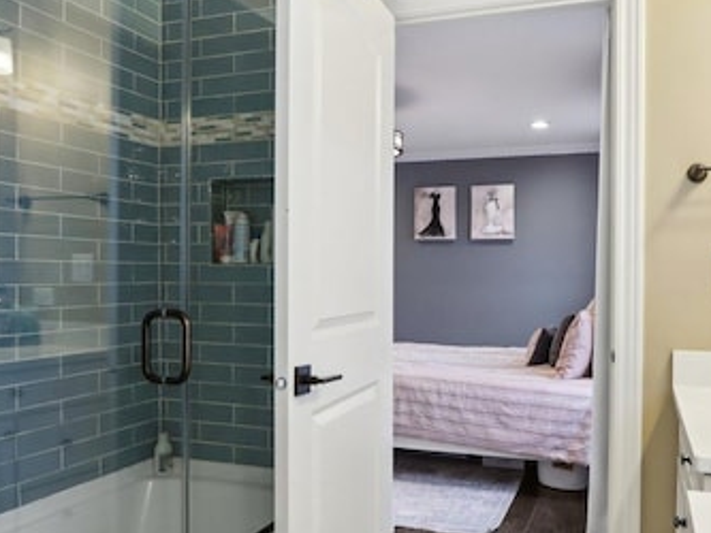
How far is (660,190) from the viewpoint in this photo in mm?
1795

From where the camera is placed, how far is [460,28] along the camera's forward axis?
298cm

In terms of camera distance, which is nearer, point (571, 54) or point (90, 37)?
point (90, 37)

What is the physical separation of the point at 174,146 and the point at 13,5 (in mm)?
623

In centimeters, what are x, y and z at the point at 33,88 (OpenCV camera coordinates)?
(-100, -56, 209)

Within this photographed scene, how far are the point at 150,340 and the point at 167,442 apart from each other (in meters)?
0.39

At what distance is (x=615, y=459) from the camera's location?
184cm

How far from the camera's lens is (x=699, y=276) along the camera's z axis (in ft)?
5.76

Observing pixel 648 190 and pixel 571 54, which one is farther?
pixel 571 54

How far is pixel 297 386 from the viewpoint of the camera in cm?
148

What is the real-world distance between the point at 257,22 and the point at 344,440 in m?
1.54

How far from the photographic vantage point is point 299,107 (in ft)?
4.87

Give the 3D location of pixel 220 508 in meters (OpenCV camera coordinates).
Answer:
(-0.42, 0.78, 2.04)

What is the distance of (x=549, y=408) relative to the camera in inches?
126

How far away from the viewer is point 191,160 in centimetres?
235

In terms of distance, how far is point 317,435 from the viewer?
1.59 meters

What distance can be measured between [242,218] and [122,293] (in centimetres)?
50

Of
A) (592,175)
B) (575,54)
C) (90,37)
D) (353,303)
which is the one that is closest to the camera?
(353,303)

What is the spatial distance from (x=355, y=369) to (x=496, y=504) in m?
1.78

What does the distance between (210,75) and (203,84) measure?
4cm

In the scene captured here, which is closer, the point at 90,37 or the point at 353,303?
the point at 353,303

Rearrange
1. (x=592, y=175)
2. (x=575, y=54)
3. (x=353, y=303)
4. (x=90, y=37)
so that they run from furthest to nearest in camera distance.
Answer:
1. (x=592, y=175)
2. (x=575, y=54)
3. (x=90, y=37)
4. (x=353, y=303)

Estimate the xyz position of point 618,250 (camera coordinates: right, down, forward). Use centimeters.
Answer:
(83, -5, 184)
